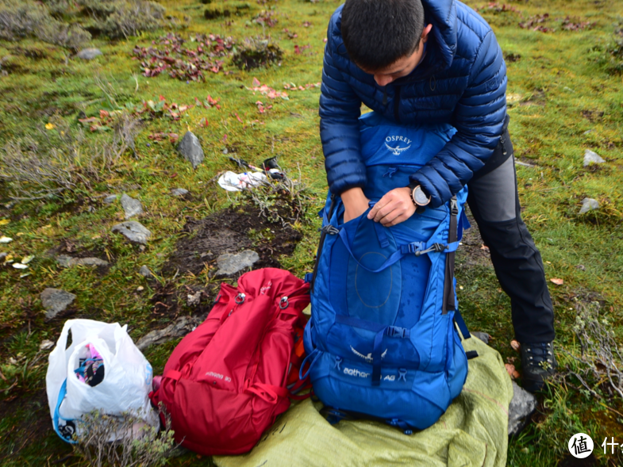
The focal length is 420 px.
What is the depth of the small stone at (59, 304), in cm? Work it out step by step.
Opposite edges: (40, 297), (75, 297)
Actual span ≈ 28.4 cm
Span in the image = 75 - 40 = 35 px
Distance from the camera = focal length * actual span / span in the image = 420 * 28.4 / 35 = 340.8 cm
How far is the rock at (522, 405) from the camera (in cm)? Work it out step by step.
Opposite edges: (516, 383), (509, 435)
Actual span ≈ 31.4 cm
Span in the image = sqrt((516 - 509)^2 + (435 - 383)^2) = 52 px
Distance from the camera = focal length * actual span / span in the image = 420 * 31.4 / 52 = 253.6 cm
